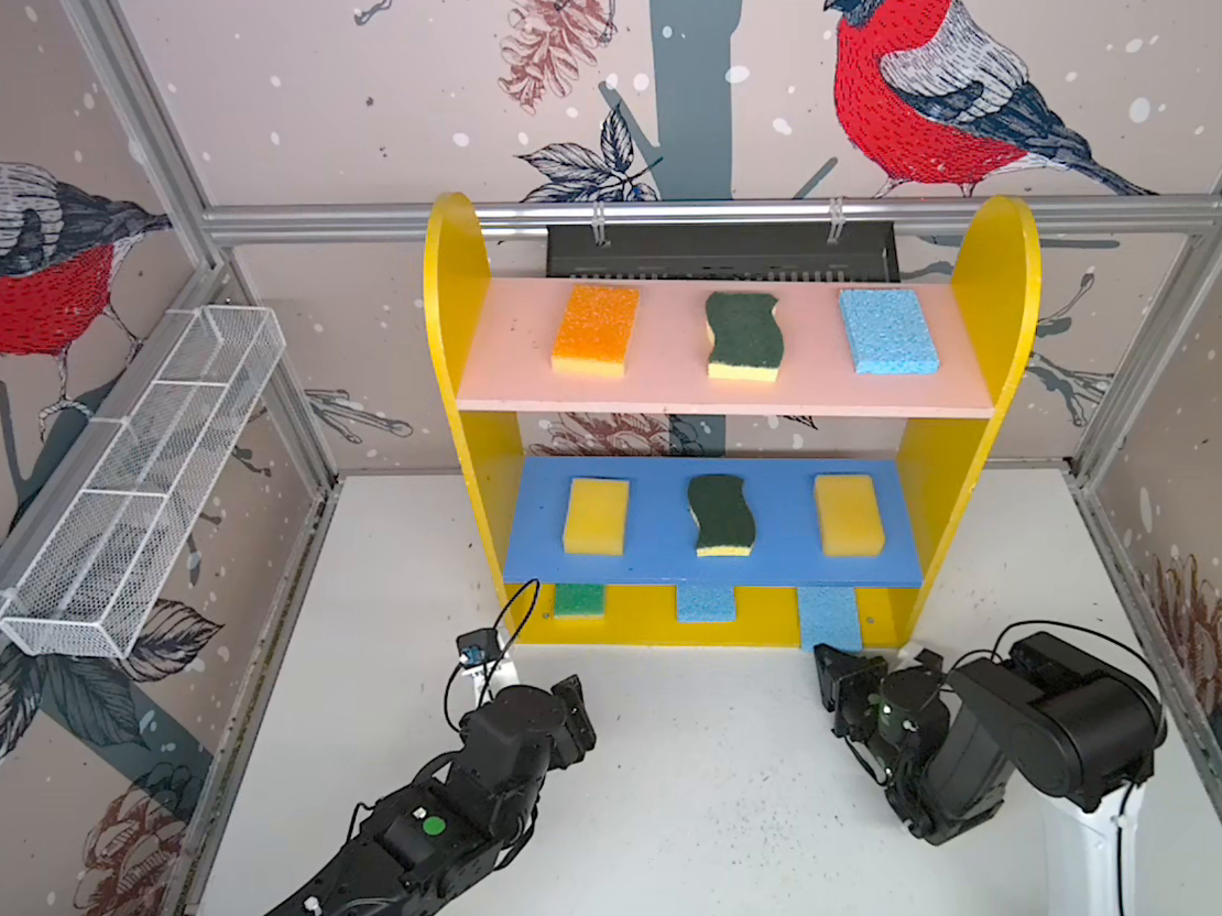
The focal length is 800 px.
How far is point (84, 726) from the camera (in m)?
0.780
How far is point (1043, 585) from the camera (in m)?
1.095
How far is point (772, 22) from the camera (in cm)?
83.0
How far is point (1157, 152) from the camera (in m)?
0.904
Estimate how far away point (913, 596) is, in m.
0.947
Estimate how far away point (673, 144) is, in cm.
91.9
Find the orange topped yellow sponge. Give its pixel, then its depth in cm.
(597, 323), 76.8 cm
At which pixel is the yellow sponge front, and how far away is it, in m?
(852, 525), 0.950 m
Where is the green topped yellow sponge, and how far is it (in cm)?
(574, 600), 104.0 cm
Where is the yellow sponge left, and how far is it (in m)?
(595, 521), 0.953 m
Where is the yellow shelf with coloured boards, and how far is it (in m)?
(753, 469), 1.012 m
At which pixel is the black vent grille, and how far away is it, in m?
(720, 253), 0.938 m
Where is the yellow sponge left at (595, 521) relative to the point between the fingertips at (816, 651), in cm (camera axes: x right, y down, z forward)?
-27.3, -16.2, -5.0
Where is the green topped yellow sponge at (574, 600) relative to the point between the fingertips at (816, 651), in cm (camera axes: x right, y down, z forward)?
-30.8, -6.1, 3.7
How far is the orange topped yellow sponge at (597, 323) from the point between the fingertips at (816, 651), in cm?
49.2
